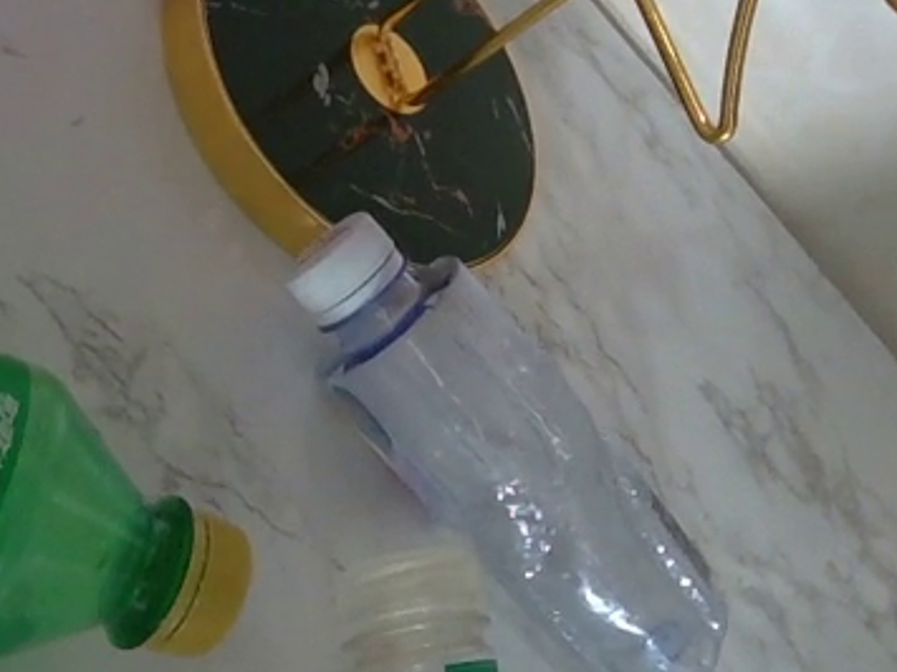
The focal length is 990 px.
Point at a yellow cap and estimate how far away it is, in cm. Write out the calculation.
Pixel: (208, 602)
Edges: (184, 653), (234, 526)
Size in pixels = √((234 − 184)² + (653 − 526)²) = 136 px
Physical size ≈ 2.7 cm
Distance = focal length × physical size / size in pixels = 990 × 2.7 / 136 = 19.7 cm
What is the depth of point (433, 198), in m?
0.341
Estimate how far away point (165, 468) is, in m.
0.256
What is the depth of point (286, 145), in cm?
30.1
